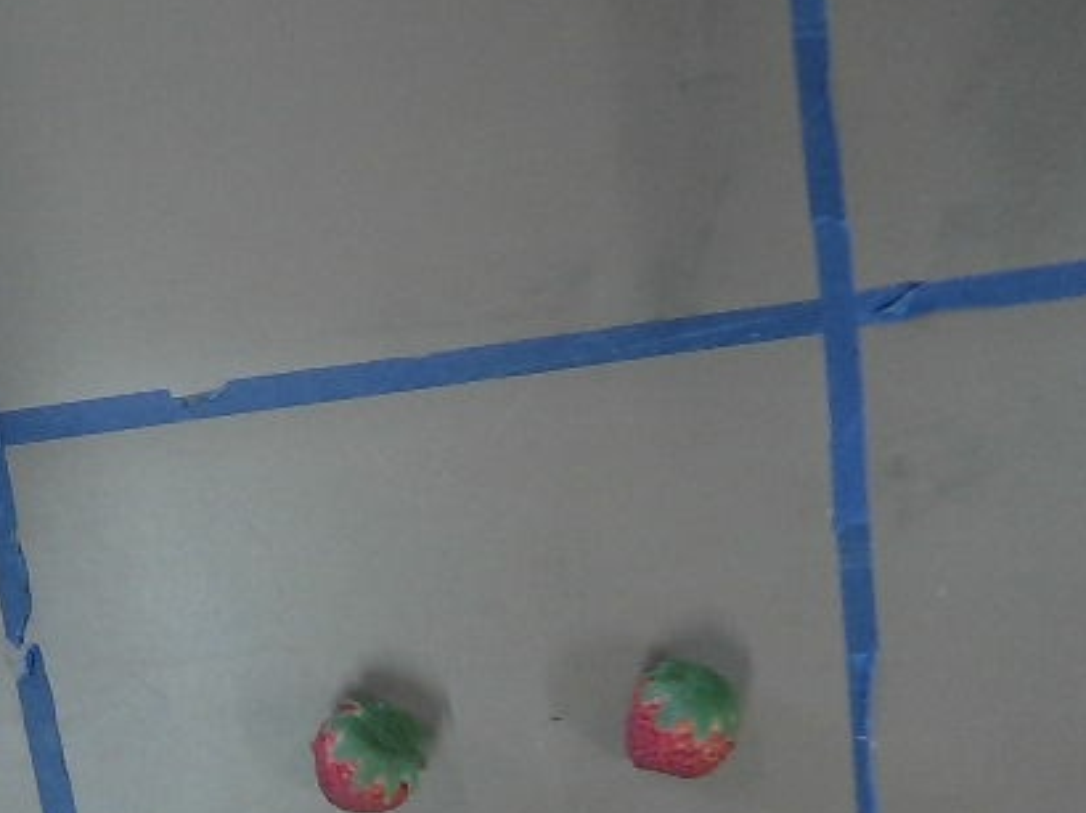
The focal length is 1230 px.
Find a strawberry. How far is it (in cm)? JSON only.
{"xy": [682, 718], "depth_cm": 33.8}
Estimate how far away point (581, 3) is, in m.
0.330
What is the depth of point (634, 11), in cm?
33.0
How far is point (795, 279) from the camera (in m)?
0.344
